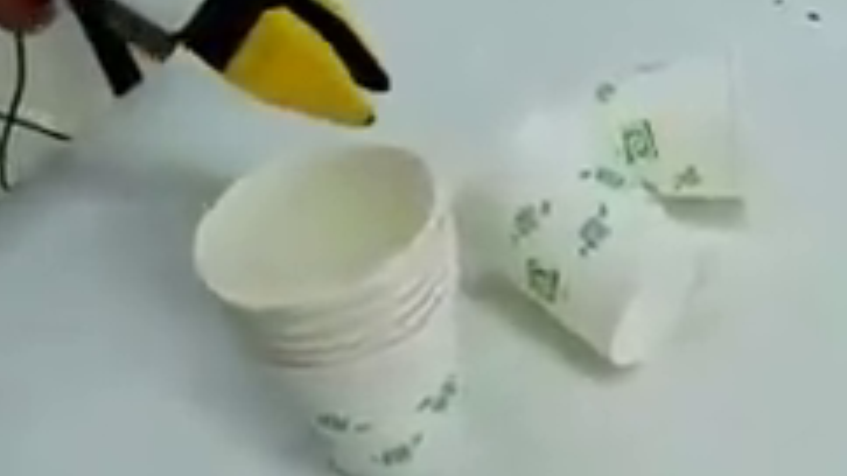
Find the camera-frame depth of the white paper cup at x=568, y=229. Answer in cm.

25.9 centimetres

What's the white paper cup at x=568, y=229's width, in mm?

59 millimetres

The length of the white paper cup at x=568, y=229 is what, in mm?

90 millimetres

